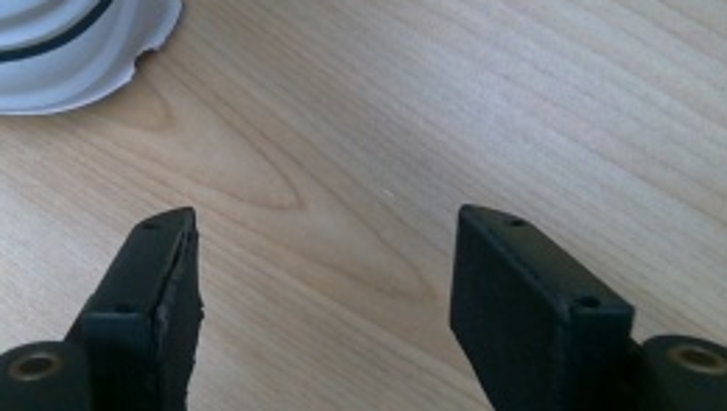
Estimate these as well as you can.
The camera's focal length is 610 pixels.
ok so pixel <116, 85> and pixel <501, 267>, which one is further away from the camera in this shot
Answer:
Pixel <116, 85>.
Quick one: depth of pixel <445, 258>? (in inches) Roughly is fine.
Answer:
6 in.
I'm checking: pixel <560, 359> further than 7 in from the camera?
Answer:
No.
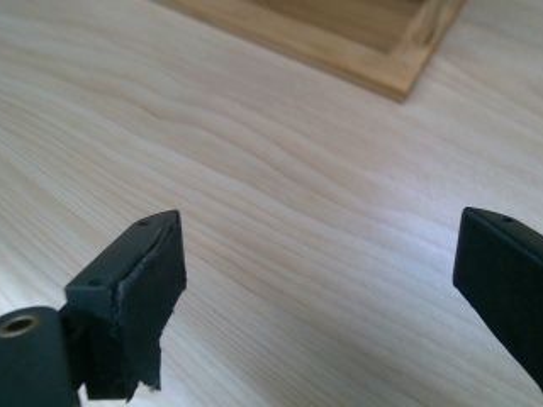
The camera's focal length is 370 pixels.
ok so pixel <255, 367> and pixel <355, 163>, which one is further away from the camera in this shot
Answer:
Pixel <355, 163>.
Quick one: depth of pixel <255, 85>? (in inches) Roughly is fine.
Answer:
9 in.
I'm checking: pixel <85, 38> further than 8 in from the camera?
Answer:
Yes.
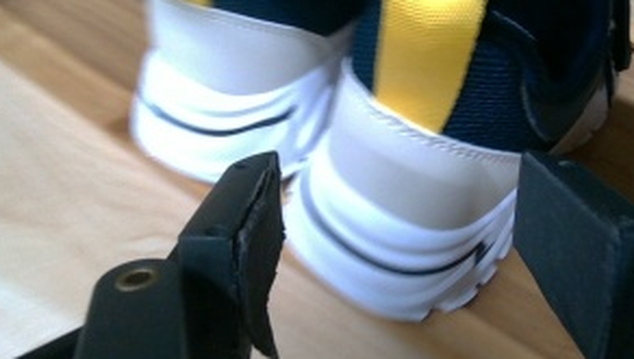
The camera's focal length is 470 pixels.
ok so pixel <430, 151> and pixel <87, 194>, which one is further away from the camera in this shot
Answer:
Pixel <87, 194>.
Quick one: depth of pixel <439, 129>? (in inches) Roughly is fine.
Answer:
5 in.
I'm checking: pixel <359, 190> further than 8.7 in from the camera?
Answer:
No.
